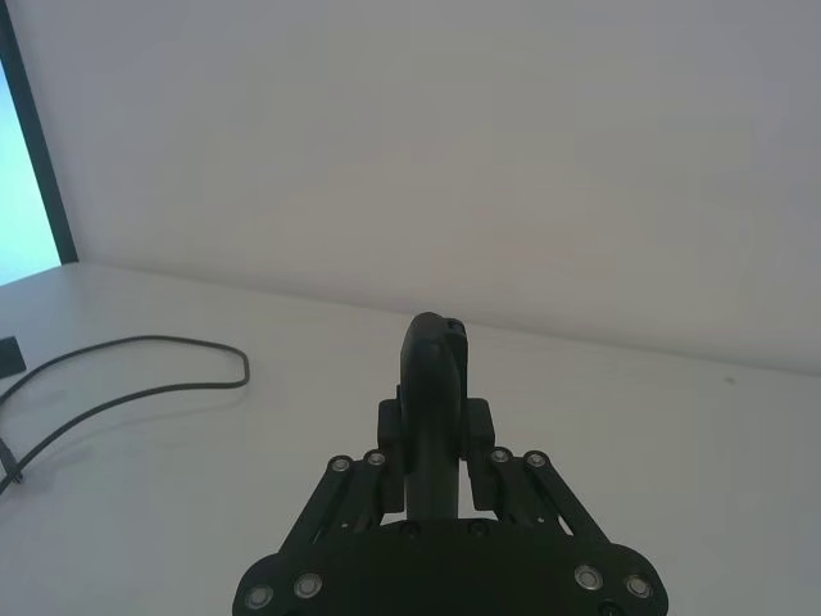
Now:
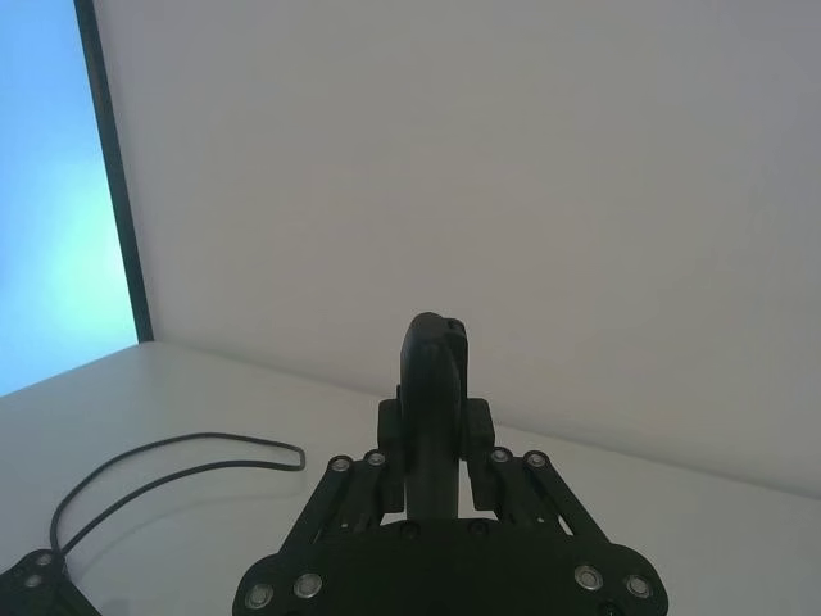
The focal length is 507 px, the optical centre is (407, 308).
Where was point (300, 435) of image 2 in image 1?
[240, 337]
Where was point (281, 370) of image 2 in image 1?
[217, 284]
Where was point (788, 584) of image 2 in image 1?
[678, 427]
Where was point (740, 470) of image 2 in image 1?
[647, 349]
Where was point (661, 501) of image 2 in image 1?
[578, 375]
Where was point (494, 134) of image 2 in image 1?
[425, 27]
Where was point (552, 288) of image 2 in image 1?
[482, 185]
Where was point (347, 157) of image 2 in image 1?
[276, 53]
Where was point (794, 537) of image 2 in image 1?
[686, 394]
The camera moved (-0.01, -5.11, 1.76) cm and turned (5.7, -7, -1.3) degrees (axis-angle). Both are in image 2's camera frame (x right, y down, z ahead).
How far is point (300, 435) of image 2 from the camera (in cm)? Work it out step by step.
Same point in image 1: (240, 337)
Lens distortion: small
Without the rotation = (240, 337) rotated by (-5.7, 7, 1.3) degrees = (304, 383)
Shift in y = 383 - 435 = -52 px
Pixels from centre = 383 - 308 = 75 px
Depth = (focal length × move down - pixels from centre × move ahead) / shift = (507 × (-5.11) - 75 × 1.76) / (-52) = (-2590.77 - 132) / (-52) = -2722.77 / (-52) = 52.4 cm
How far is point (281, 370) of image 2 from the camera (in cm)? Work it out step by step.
Same point in image 1: (217, 284)
Lens distortion: small
Without the rotation = (217, 284) rotated by (-5.7, 7, 1.3) degrees = (285, 331)
Shift in y = 331 - 370 = -39 px
Pixels from centre = 331 - 308 = 23 px
Depth = (focal length × move down - pixels from centre × move ahead) / shift = (507 × (-5.11) - 23 × 1.76) / (-39) = (-2590.77 - 40.48) / (-39) = -2631.25 / (-39) = 67.5 cm
